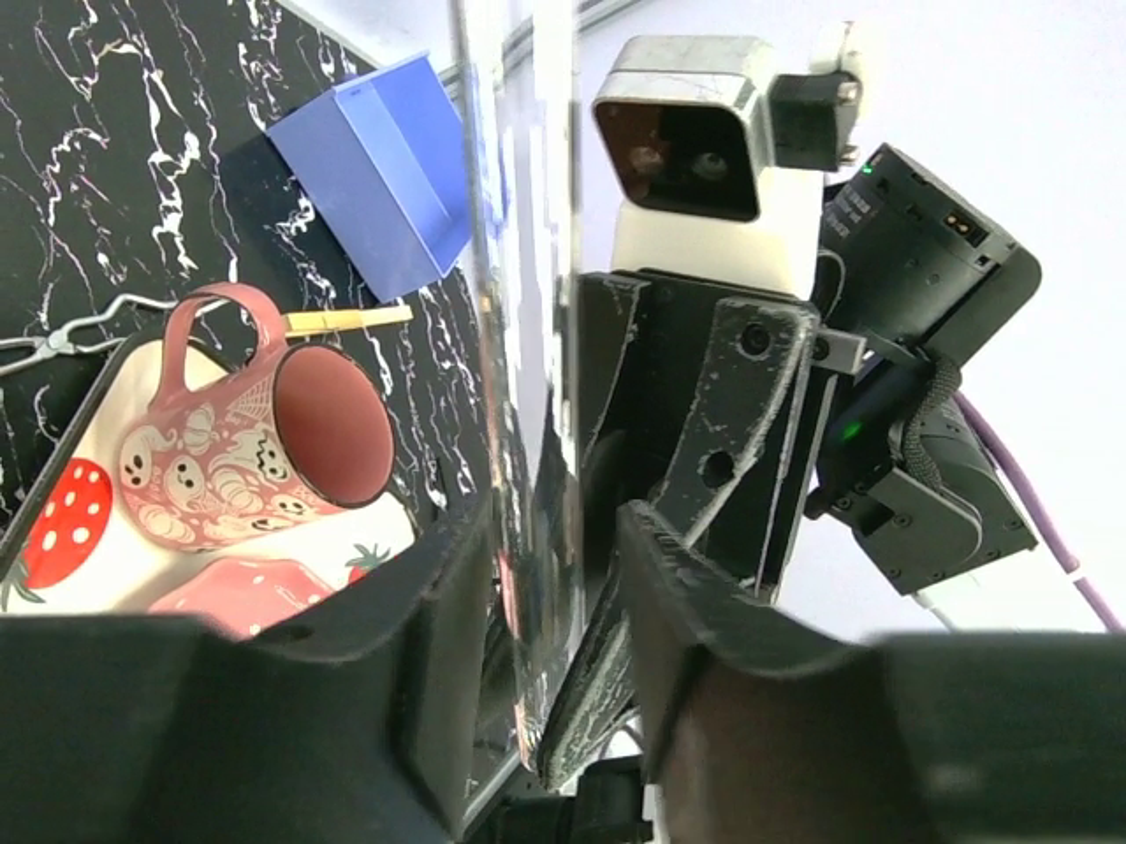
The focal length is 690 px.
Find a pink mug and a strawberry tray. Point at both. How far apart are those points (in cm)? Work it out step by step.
Pink mug: at (284, 443), depth ≈ 30.7 cm
Strawberry tray: at (76, 558), depth ≈ 32.6 cm
Gap in the image plane ≈ 12.2 cm
Depth gap = 32.6 − 30.7 = 1.9 cm
Straight-line distance = √(gap in the image plane² + depth gap²) = √(12.2² + 1.9²) = 12.3 cm
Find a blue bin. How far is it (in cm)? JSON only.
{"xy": [380, 115], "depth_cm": 71.7}
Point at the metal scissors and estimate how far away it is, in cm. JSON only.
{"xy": [57, 343], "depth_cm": 34.4}
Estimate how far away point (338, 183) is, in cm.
55.9
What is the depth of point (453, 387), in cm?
70.1
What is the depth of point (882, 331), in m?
0.234
